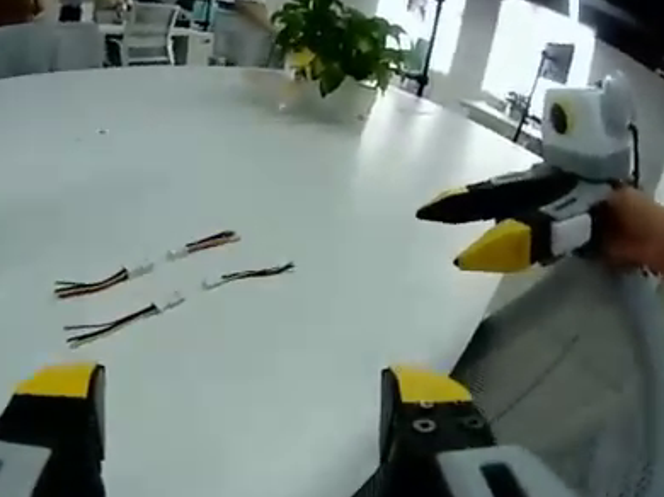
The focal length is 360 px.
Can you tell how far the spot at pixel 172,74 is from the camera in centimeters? 95.9
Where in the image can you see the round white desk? 48,171
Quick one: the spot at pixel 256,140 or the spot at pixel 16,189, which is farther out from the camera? spot at pixel 256,140
